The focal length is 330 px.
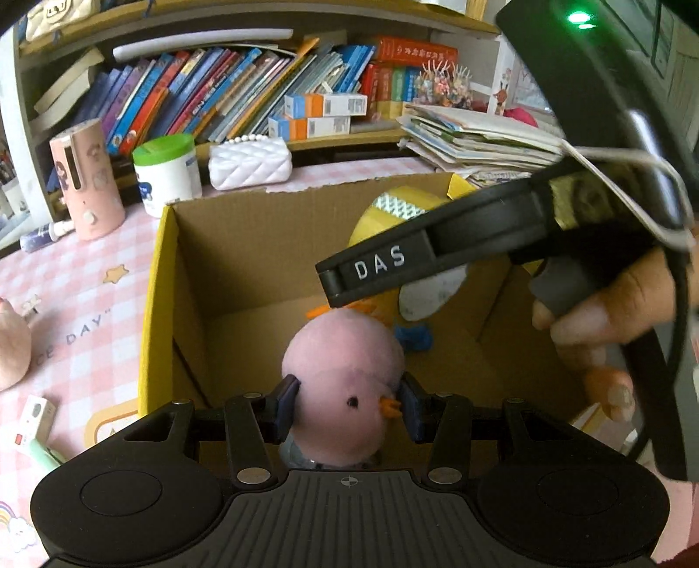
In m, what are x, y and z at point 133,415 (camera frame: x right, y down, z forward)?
(-0.171, 0.089, 0.205)

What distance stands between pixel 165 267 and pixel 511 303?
24.2 centimetres

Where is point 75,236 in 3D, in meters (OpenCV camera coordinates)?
(-0.429, -0.102, 0.365)

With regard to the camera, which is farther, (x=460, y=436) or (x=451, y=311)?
(x=451, y=311)

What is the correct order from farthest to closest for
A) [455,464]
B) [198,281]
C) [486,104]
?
1. [486,104]
2. [198,281]
3. [455,464]

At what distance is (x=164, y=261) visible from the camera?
162 millimetres

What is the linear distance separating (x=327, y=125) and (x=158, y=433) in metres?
0.59

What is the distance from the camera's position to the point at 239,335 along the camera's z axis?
0.882 feet

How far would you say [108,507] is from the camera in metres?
0.04

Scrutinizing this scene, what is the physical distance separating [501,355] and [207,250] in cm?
25.3

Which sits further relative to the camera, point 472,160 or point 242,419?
point 472,160

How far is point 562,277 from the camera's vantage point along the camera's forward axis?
0.11m

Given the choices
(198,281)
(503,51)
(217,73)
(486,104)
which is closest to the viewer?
(198,281)

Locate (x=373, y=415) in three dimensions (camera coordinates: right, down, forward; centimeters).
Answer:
(0.9, 4.5, 12.4)

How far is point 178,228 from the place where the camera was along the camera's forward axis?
20.9 cm

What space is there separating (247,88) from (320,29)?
214 mm

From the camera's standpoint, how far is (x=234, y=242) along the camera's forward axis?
9.35 inches

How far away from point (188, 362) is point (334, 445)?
0.350ft

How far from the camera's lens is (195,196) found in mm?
415

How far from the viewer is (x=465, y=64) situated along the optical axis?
0.62 m

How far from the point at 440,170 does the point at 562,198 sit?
20.79 inches

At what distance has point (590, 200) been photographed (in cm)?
7.0

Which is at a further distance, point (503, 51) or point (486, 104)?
point (486, 104)
